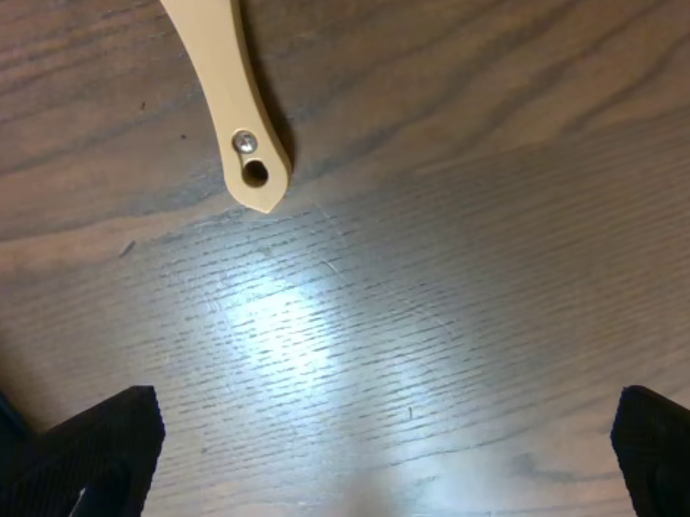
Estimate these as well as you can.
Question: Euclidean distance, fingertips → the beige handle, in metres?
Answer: 0.148m

